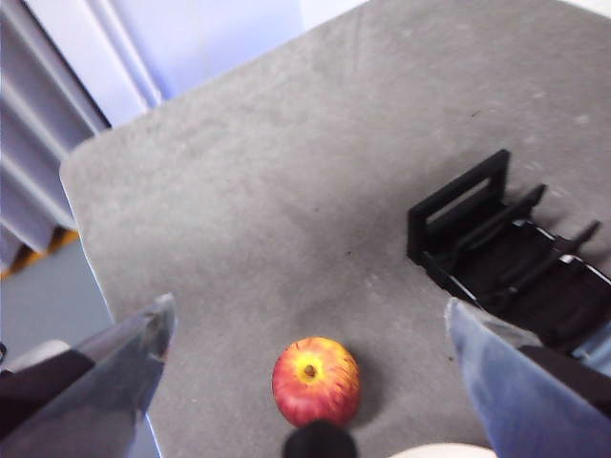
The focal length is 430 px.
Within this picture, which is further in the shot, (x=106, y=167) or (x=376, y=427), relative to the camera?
(x=106, y=167)

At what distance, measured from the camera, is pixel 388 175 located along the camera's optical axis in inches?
20.42

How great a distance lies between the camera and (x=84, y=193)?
590 mm

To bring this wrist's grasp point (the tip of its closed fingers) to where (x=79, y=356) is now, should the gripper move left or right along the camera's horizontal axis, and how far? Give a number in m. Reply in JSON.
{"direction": "left", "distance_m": 0.049}

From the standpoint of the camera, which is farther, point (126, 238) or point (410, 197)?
point (126, 238)

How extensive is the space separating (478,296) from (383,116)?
0.290 meters

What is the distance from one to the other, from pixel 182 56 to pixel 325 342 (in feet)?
3.660

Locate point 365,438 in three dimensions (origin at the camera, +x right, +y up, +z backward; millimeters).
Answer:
(43, -174, -356)

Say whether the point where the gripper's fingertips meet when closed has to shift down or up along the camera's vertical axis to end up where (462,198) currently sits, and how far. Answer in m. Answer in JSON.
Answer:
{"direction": "up", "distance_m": 0.056}

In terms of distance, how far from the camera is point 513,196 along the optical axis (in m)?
0.472

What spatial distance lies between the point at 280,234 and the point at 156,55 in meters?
0.930

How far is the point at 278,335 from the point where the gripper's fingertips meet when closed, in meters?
0.301

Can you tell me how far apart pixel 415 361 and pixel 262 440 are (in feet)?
0.491

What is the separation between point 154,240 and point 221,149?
0.159m

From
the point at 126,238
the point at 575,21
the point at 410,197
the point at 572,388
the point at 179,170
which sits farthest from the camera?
the point at 575,21

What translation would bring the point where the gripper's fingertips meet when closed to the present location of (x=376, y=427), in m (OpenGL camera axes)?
(0.053, -0.141, -0.226)

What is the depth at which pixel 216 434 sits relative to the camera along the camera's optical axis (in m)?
0.377

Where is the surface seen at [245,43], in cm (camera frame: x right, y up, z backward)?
(-20.1, 55.1, -129.1)

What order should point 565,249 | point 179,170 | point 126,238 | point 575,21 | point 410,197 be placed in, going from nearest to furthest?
point 565,249 → point 410,197 → point 126,238 → point 179,170 → point 575,21

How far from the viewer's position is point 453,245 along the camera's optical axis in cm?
41.4

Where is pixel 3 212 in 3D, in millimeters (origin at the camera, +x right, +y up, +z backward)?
(-975, 49, -1359)

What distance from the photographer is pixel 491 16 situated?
0.672 meters

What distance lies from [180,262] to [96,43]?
2.892 feet

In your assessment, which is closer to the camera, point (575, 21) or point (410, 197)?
point (410, 197)

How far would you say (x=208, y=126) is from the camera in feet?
2.062

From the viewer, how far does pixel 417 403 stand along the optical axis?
0.365 meters

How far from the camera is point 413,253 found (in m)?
0.433
